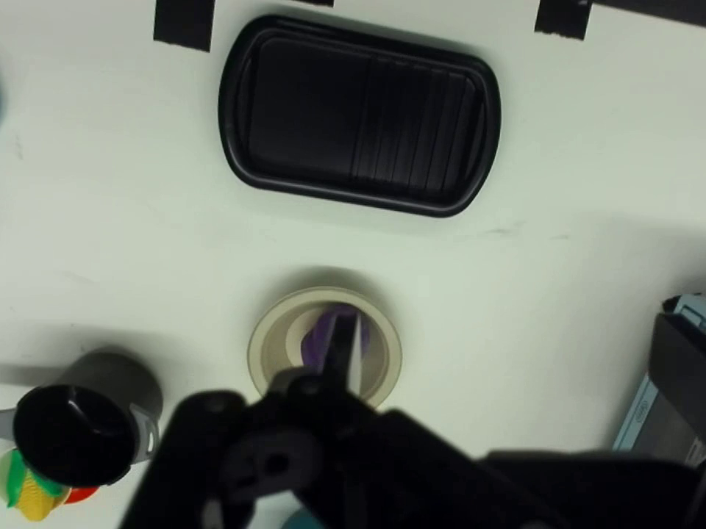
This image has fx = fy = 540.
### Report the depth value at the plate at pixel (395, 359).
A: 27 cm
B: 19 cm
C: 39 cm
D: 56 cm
D: 56 cm

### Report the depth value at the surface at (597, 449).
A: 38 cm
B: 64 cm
B: 64 cm

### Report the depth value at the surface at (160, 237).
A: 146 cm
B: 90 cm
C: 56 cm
C: 56 cm

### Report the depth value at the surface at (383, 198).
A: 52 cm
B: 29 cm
A: 52 cm

